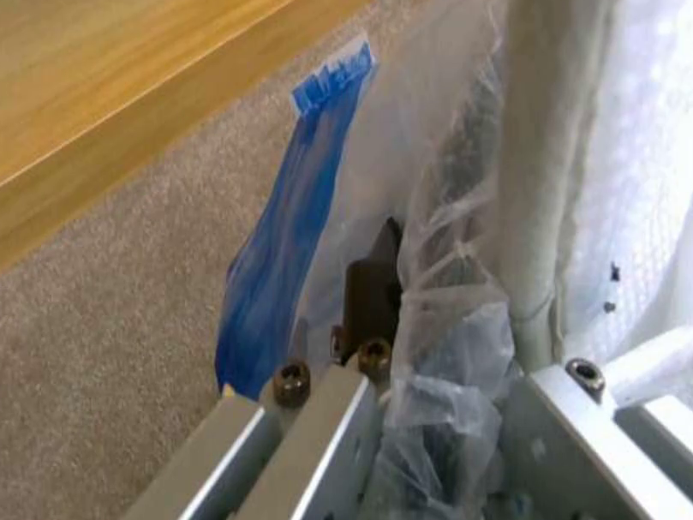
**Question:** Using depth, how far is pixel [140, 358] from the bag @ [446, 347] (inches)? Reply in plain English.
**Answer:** I get 14.3 inches.

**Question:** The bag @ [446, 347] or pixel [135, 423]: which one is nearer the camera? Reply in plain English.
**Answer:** The bag @ [446, 347] is in front.

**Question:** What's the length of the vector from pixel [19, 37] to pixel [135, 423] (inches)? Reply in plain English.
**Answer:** About 10.2 inches, straight-line.

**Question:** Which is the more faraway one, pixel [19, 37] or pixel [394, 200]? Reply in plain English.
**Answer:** Looks like pixel [19, 37].

